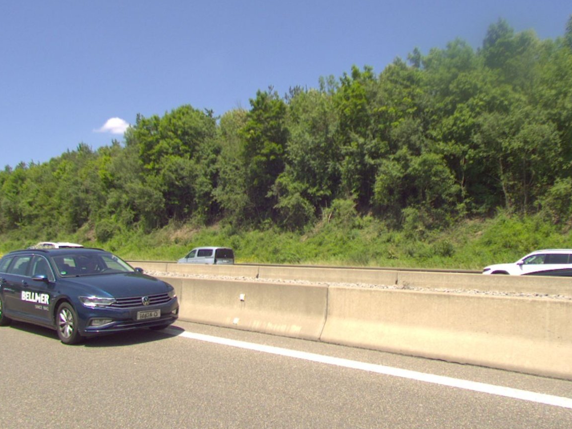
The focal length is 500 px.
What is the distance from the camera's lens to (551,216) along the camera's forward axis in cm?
3293

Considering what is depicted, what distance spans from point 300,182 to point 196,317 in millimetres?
37128

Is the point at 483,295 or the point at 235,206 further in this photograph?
the point at 235,206

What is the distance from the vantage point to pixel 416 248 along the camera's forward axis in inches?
1335

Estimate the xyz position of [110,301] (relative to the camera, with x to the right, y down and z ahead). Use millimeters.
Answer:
(-2846, 1361, 7874)

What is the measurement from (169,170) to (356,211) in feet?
77.5

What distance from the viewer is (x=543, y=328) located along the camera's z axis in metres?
5.60

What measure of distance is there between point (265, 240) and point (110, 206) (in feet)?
94.7

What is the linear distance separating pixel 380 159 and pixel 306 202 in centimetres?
774

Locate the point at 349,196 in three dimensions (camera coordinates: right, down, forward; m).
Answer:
(5.73, -1.59, 45.20)

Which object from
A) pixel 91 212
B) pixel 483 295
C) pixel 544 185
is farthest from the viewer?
pixel 91 212

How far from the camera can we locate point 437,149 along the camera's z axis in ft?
121

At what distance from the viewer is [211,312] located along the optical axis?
29.3 feet

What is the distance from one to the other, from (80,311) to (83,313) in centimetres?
10

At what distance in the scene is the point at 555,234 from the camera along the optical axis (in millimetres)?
31235

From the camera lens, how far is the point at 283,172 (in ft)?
157

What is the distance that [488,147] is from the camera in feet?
124

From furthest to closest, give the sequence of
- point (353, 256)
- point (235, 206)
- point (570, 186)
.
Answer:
point (235, 206) > point (353, 256) > point (570, 186)

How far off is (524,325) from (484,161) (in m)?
33.7

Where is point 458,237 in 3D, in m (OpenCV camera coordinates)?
(12.13, 1.58, 35.56)

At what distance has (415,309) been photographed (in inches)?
260

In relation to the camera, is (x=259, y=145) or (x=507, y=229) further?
(x=259, y=145)

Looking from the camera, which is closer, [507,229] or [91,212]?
[507,229]
